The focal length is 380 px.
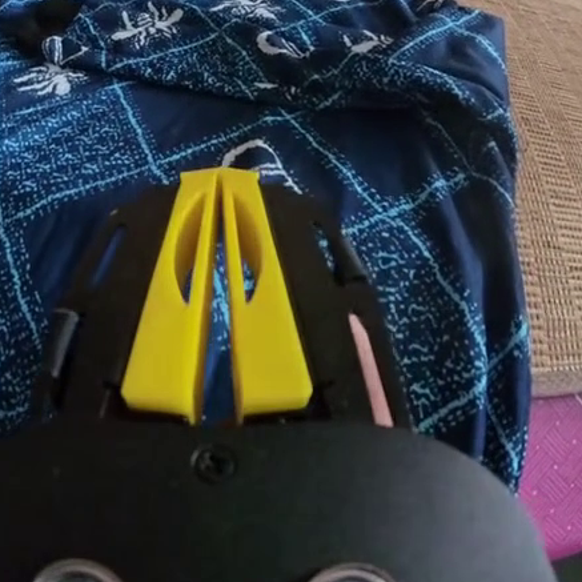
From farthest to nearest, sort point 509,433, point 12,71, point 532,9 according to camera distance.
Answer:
point 532,9
point 12,71
point 509,433

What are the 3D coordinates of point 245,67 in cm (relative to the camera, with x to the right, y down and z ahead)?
(-4.5, -23.8, 35.6)

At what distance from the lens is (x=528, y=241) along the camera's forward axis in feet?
1.044

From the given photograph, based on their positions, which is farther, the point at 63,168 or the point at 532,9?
the point at 532,9

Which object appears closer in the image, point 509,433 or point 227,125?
point 509,433

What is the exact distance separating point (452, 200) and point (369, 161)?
8.0 centimetres

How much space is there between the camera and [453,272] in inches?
10.68

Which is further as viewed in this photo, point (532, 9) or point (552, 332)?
point (532, 9)

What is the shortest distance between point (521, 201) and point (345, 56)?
0.227m

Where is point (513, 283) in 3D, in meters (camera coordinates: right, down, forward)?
(0.169, 0.003, 0.270)

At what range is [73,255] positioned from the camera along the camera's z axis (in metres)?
0.255

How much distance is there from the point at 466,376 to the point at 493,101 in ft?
0.806

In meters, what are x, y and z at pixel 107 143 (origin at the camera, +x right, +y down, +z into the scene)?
(-0.175, -0.134, 0.310)

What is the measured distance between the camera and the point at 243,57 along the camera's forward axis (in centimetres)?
35.6

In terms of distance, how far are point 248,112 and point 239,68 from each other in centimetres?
6.3

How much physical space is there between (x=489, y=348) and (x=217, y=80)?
35.5cm

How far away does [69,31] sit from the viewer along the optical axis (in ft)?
1.171

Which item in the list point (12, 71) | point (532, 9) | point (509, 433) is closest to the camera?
point (509, 433)

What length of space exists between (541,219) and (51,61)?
0.592m

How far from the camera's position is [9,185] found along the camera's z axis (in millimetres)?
267

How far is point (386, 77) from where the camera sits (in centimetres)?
31.0

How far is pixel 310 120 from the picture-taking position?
0.346m

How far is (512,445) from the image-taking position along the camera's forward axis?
0.236 metres
